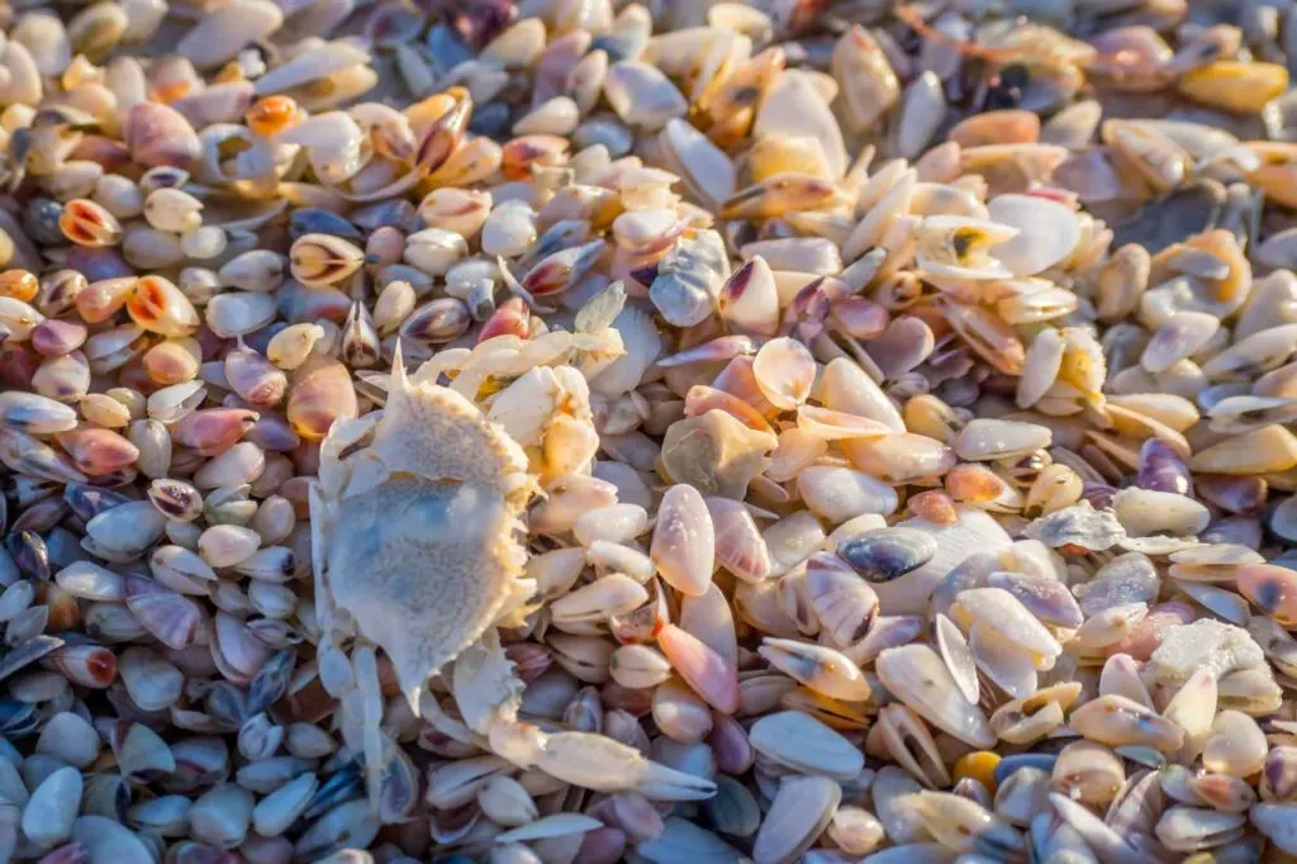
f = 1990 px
Please tell me the depth of the white seashell at 942,559 as seen from the camera.
25 centimetres
The yellow seashell at 1235,85 and the pink seashell at 701,668: which is further from the camera?
The yellow seashell
Who is nearer to the camera, point 217,69 or the white crab?
The white crab
Is it the seashell at 932,693 or point 1296,48 that's closer to the camera?
The seashell at 932,693
What is the depth value of point 245,737?
24 centimetres
Guess how far point 929,554 is from the lens.
24 centimetres
